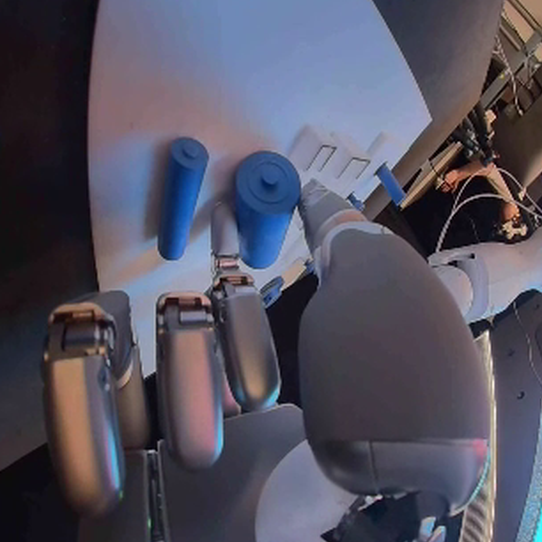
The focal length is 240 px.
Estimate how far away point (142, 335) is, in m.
0.18
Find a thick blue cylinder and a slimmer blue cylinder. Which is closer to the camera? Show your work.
Thick blue cylinder: at (264, 206), depth ≈ 11.9 cm
Slimmer blue cylinder: at (179, 193), depth ≈ 8.1 cm
Comparison: 8.1 < 11.9
Answer: slimmer blue cylinder
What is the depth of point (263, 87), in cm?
8.7
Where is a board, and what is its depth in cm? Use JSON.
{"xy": [250, 6], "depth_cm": 5.7}
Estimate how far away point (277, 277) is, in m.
0.36
